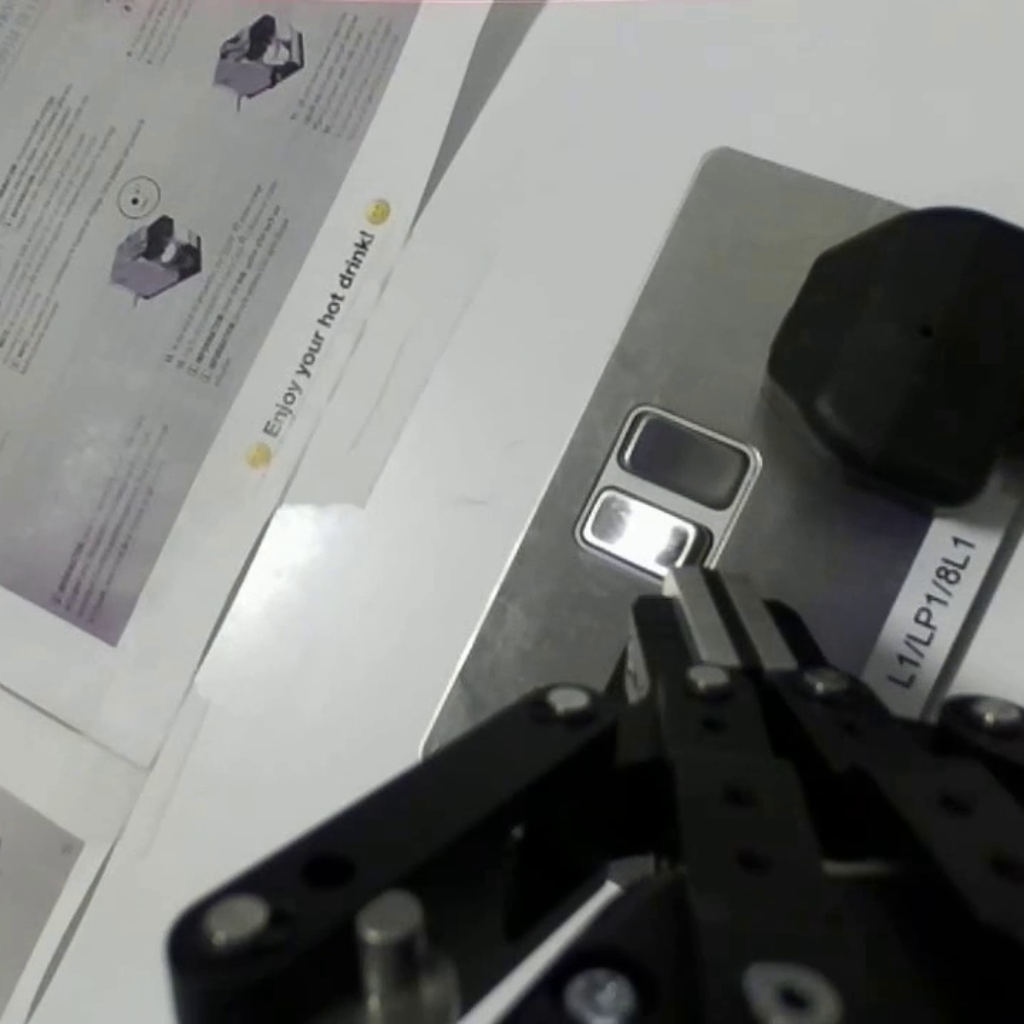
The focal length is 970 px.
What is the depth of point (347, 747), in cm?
21.3
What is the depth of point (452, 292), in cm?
22.0
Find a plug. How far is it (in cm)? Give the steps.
Position in the image: (922, 322)
Edge pixels: (855, 479), (969, 211)
Size in the image = √((969 - 855)² + (479 - 211)²) = 291 px
True size ≈ 5.1 cm
Depth = focal length · true size / size in the image = 970 · 5.1 / 291 = 17.0 cm
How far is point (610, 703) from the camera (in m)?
0.120
